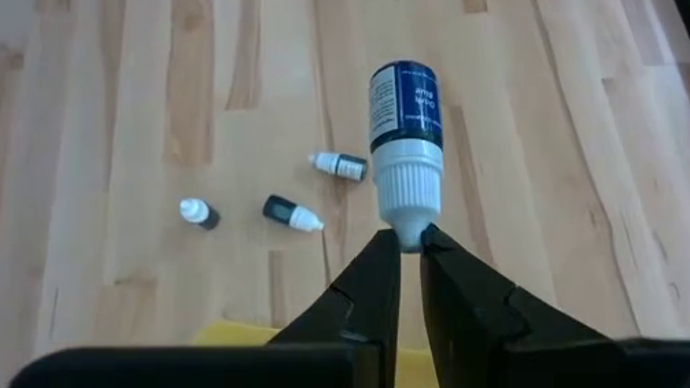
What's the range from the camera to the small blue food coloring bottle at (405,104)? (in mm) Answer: Estimated at 108 mm.
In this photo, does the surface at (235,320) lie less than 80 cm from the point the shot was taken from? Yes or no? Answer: Yes.
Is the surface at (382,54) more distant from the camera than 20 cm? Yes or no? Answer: Yes.
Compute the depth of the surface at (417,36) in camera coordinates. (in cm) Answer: About 41.3 cm.
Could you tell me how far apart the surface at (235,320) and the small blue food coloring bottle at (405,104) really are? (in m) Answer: They're about 0.284 m apart.
